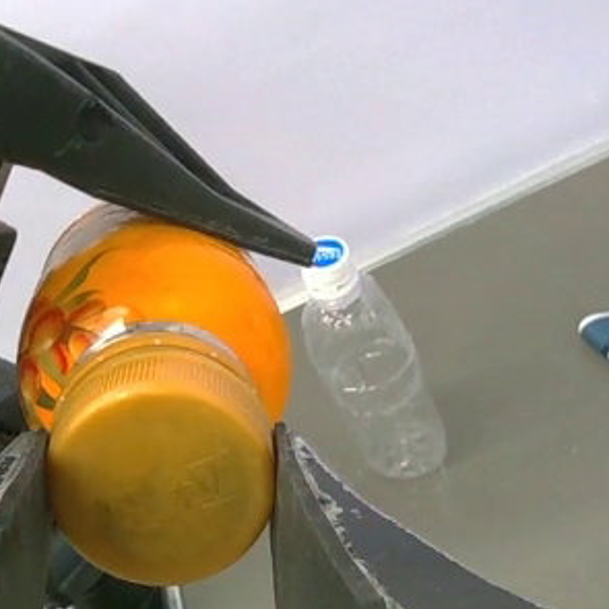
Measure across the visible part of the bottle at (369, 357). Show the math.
Physical size ~ 6.3 cm
Opposite edges: (324, 382), (410, 336)
Size in pixels = sqrt((410 - 324)**2 + (382 - 336)**2) = 98 px
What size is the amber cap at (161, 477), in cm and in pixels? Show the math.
Physical size ~ 4.4 cm
Opposite edges: (161, 331), (161, 585)
Size in pixels = 585 - 331 = 254 px
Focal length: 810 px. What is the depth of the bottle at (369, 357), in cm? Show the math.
Depth = focal length * physical size / size in pixels = 810 * 6.3 / 98 = 52.1 cm
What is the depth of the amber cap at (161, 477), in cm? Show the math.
Depth = focal length * physical size / size in pixels = 810 * 4.4 / 254 = 14.0 cm
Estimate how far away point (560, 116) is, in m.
0.78
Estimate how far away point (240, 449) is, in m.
0.13
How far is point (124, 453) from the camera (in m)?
0.13
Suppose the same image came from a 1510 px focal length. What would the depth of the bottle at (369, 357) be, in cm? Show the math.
Depth = focal length * physical size / size in pixels = 1510 * 6.3 / 98 = 97.1 cm
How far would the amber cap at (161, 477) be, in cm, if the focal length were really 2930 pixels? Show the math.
Depth = focal length * physical size / size in pixels = 2930 * 4.4 / 254 = 50.8 cm
